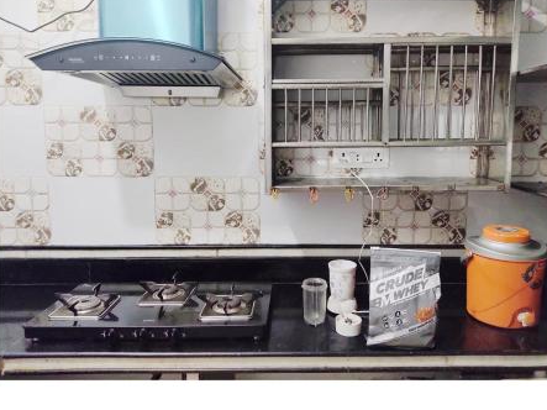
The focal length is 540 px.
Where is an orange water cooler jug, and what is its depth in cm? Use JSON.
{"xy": [505, 277], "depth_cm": 160.6}
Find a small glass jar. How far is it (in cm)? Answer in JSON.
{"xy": [314, 300], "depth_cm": 165.5}
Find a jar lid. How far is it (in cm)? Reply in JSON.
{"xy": [506, 243], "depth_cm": 161.4}
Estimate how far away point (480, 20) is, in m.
1.888
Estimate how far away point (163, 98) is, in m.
1.933
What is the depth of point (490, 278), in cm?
162.8
